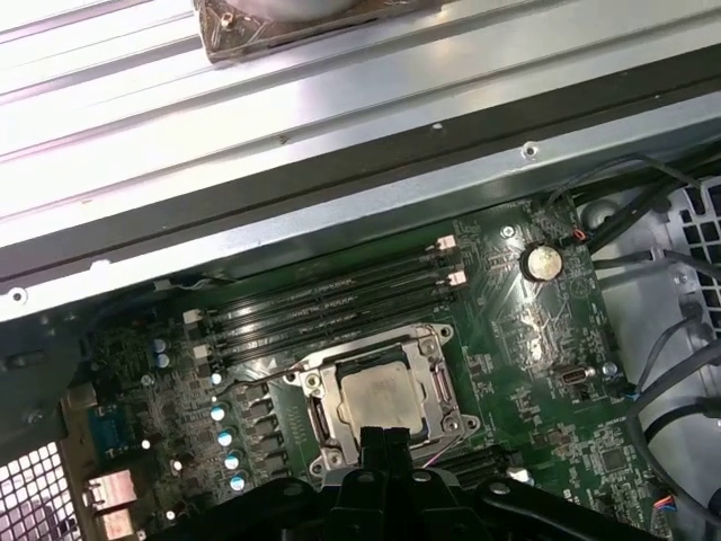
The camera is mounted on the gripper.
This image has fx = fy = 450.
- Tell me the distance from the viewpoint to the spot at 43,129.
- Around 28.8 centimetres
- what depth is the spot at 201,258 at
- Around 11.5 centimetres
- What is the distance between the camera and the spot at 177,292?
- Around 24.7 centimetres
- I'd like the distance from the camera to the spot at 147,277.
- Around 11.5 centimetres
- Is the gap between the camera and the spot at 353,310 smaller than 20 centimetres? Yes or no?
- No
